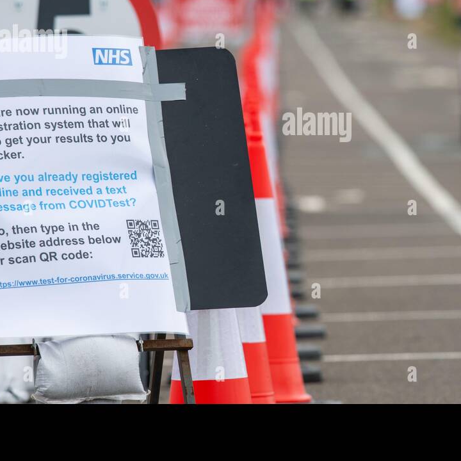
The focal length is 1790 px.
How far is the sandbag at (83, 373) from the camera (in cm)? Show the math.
Edge pixels: (34, 371), (140, 368)
Actual span: about 33.3 cm
Span in the image = sqrt((140 - 34)^2 + (371 - 368)^2) = 106 px
Distance from the camera = focal length * actual span / span in the image = 1790 * 33.3 / 106 = 562.3 cm
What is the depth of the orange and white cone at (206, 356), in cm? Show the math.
Edge pixels: (210, 310), (210, 403)
Actual span: about 30.9 cm
Span in the image = 403 - 310 = 93 px
Distance from the camera = focal length * actual span / span in the image = 1790 * 30.9 / 93 = 594.7 cm
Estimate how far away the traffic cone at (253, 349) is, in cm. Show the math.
Edge pixels: (247, 307), (264, 403)
Actual span: about 34.8 cm
Span in the image = sqrt((264 - 247)^2 + (403 - 307)^2) = 97 px
Distance from the camera = focal length * actual span / span in the image = 1790 * 34.8 / 97 = 642.2 cm
